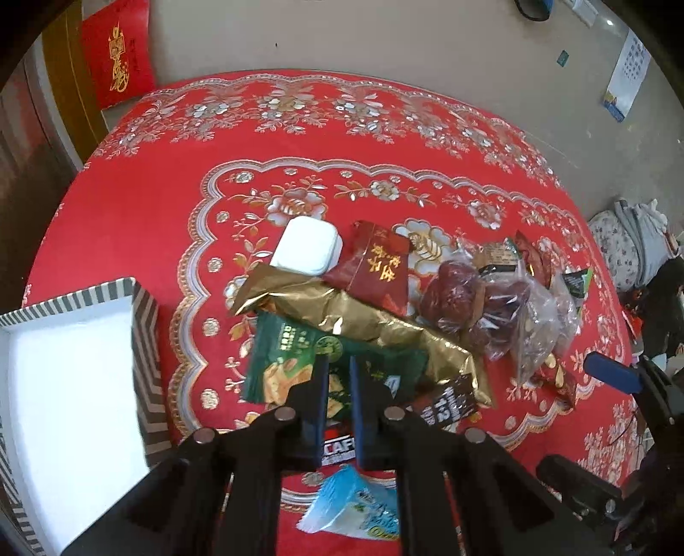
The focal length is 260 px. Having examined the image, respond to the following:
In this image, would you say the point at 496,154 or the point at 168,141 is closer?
the point at 168,141

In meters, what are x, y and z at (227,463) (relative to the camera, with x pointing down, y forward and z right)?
(0.053, 0.064, -0.034)

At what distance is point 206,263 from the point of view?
0.550 feet

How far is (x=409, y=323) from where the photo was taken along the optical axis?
144 mm

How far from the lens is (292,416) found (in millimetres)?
78

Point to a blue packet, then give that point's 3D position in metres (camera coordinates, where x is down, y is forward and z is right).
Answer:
(355, 509), at (0.111, 0.102, 0.009)

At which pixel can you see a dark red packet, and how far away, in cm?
(376, 270), 15.7 cm

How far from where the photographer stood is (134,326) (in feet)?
0.350

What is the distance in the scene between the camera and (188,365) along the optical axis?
0.138m

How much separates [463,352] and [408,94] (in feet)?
1.485

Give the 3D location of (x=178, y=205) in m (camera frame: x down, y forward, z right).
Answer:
(-0.075, 0.184, -0.135)

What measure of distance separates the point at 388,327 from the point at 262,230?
0.377 feet

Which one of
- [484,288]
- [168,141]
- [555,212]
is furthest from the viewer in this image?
[555,212]

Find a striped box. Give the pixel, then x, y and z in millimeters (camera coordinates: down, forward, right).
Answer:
(141, 334), at (22, 114, -108)

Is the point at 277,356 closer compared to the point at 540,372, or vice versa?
the point at 277,356

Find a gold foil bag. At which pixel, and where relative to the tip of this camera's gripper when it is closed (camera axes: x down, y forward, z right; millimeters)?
(342, 312), offset (-25, 12, 3)

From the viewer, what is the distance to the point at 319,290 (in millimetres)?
145

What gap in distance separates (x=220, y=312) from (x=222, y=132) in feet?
0.699

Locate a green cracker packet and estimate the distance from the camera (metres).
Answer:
(295,364), 0.132 metres

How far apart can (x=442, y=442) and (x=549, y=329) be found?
0.524 ft

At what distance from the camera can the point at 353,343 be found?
0.135 meters

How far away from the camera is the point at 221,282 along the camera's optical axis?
16.4cm

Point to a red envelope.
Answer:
(118,56)
